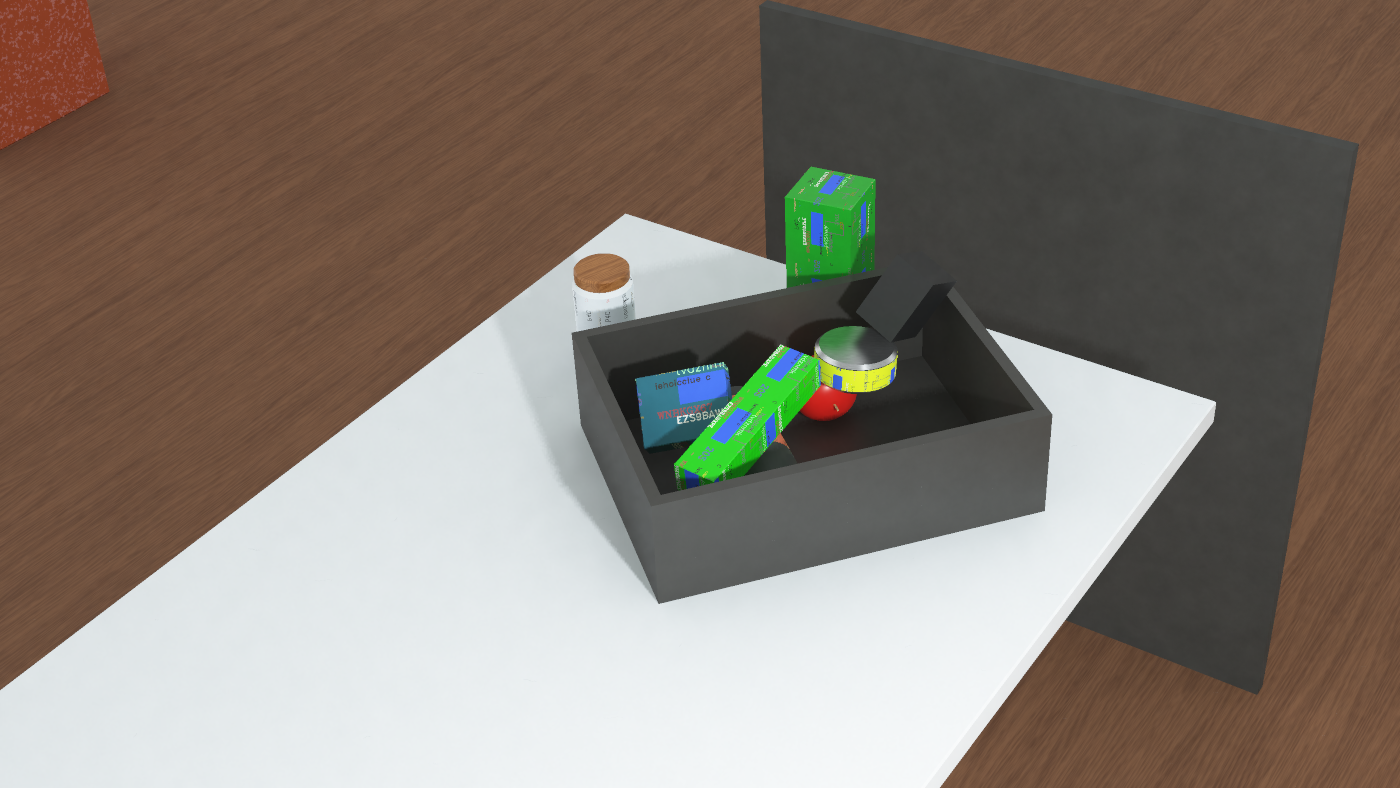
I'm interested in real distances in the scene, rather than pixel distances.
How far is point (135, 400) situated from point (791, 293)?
1.729m

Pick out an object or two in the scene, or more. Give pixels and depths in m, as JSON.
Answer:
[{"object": "box", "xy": [681, 405], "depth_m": 1.924}]

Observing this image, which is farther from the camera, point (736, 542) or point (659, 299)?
point (659, 299)

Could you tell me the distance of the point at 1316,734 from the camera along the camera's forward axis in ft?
8.593

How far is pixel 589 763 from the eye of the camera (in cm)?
166.9

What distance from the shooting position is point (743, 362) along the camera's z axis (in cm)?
206.4

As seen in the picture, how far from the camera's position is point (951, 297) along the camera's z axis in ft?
6.607

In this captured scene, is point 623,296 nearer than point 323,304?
Yes

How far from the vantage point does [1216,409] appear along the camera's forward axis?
247.0 centimetres

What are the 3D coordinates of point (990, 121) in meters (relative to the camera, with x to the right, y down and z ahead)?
(0.368, -0.345, 2.440)

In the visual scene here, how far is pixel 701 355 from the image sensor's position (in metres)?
2.042

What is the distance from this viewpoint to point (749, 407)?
6.151 ft

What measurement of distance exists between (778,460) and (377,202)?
7.125 ft

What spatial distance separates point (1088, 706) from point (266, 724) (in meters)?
1.340

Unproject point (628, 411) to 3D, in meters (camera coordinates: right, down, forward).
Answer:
(-0.076, 0.019, 2.055)

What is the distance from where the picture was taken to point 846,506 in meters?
1.831

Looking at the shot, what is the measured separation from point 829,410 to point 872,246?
21.5 cm

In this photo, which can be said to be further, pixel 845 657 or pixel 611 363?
pixel 611 363
